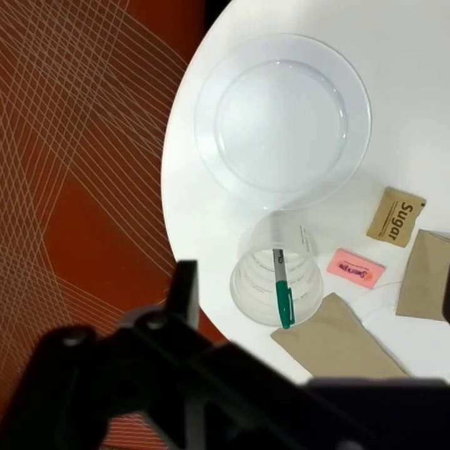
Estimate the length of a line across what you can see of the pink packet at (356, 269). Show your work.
Real span ≈ 6.2 cm
Edges: (331, 259), (378, 278)
Span in pixels = √((378 - 331)² + (278 - 259)²) = 51 px
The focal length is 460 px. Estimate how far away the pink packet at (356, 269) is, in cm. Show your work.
Depth = focal length × real span / span in pixels = 460 × 6.2 / 51 = 55.9 cm
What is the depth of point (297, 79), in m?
0.47
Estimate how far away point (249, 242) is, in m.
0.53
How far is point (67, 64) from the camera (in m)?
0.81
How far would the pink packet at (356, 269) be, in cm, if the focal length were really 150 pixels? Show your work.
Depth = focal length × real span / span in pixels = 150 × 6.2 / 51 = 18.2 cm
